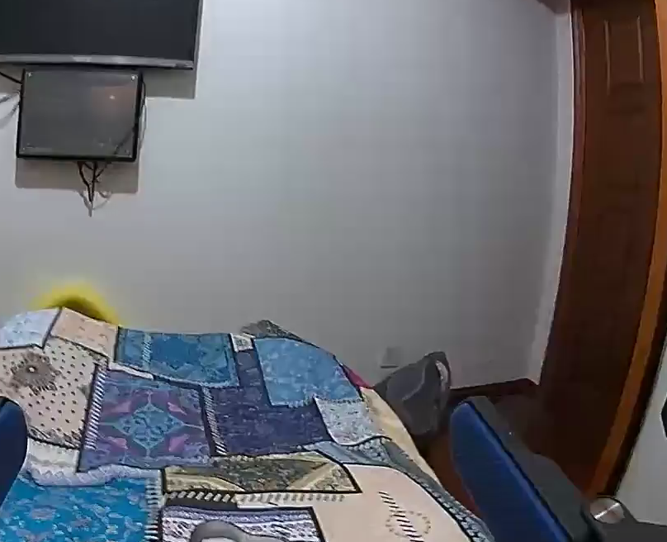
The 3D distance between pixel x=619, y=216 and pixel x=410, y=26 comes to 1.17 m.
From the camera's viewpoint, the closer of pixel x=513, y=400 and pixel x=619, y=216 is pixel x=619, y=216.
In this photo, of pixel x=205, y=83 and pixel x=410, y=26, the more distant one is pixel x=410, y=26.
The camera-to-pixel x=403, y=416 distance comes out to 1.72 m.
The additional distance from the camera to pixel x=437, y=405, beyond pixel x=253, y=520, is 1.32 m.
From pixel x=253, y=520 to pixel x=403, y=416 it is 1.28 m.
